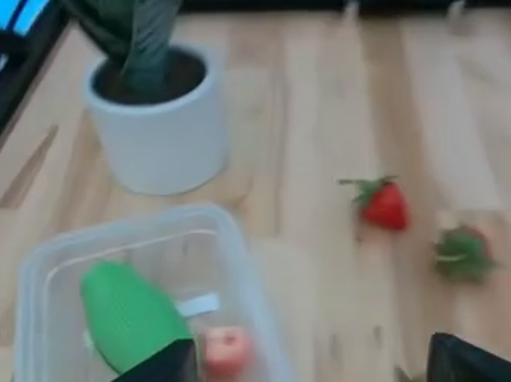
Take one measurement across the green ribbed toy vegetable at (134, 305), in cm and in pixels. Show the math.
True span ≈ 4.2 cm
Endpoints: (89, 329), (162, 292)
Apparent span = √((162 - 89)² + (329 - 292)²) = 82 px
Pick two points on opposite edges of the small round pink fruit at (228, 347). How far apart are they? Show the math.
True span ≈ 2.8 cm
Endpoints: (228, 327), (228, 378)
Apparent span = 378 - 327 = 51 px
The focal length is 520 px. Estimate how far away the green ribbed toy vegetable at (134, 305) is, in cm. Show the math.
Distance from the camera = focal length × true span / apparent span = 520 × 4.2 / 82 = 26.6 cm
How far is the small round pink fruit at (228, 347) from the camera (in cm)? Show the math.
Distance from the camera = focal length × true span / apparent span = 520 × 2.8 / 51 = 28.5 cm
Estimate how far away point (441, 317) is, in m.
0.309
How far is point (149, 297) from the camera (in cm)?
26.9
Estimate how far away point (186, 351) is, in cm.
9.9
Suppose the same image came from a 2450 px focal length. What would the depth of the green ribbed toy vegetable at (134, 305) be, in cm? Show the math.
Distance from the camera = focal length × true span / apparent span = 2450 × 4.2 / 82 = 125.5 cm
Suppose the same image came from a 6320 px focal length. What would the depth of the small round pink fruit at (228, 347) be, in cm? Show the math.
Distance from the camera = focal length × true span / apparent span = 6320 × 2.8 / 51 = 347.0 cm
